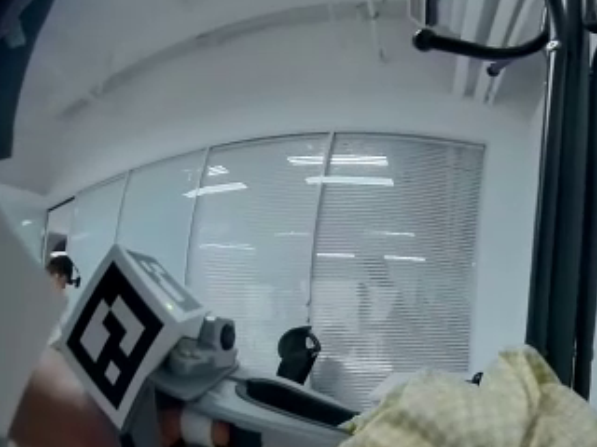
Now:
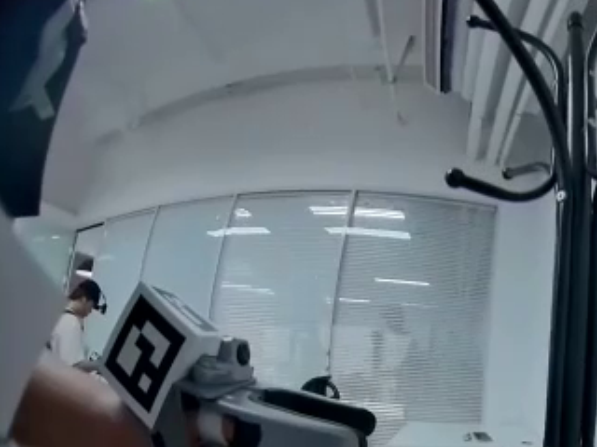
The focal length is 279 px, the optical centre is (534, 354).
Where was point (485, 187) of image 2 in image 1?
[468, 46]
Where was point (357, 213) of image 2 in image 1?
[336, 160]
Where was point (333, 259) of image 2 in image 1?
[312, 211]
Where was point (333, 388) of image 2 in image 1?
[314, 340]
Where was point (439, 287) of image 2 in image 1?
[424, 235]
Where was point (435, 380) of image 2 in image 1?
[423, 332]
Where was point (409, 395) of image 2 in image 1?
[396, 348]
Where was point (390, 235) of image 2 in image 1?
[373, 182]
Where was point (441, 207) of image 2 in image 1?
[426, 147]
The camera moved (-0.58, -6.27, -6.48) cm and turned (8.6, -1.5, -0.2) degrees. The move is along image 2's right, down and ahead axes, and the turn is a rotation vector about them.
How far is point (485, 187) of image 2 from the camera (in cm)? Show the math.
Match in image 1: (468, 46)
Lens distortion: too large to triangulate
Depth ~ 26.9 cm
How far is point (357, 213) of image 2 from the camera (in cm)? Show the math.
Match in image 1: (336, 160)
Lens distortion: too large to triangulate
Depth ~ 168.4 cm
